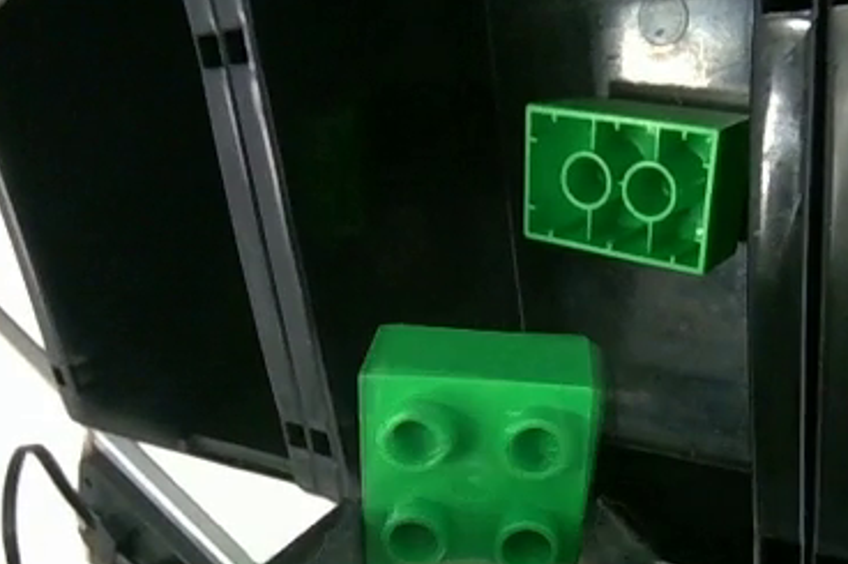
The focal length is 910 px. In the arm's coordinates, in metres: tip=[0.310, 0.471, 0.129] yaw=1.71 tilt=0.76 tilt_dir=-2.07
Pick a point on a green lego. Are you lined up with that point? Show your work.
Green lego: pixel (475, 466)
Spot straight below the gripper: (471, 522)
Gap right in the image: about 0.010 m
Gap up in the image: about 0.018 m
Image right, in the arm's axes = (cos(yaw), sin(yaw)) = (cos(1.71), sin(1.71)) = (-0.139, 0.990)
Image up, in the arm's axes = (-sin(yaw), cos(yaw)) = (-0.990, -0.139)
Move = gap right * image right + gap up * image up = 0.010 * (-0.139, 0.990) + 0.018 * (-0.990, -0.139) = (-0.019, 0.007) m
Goal = tip + move = (0.310, 0.471) + (-0.019, 0.007) = (0.291, 0.478) m
Length of the move = sqrt((-0.019)^2 + 0.007^2) = 0.02025 m
Lined up (within 0.02 m)? 0.02025 >= 0.02, so no
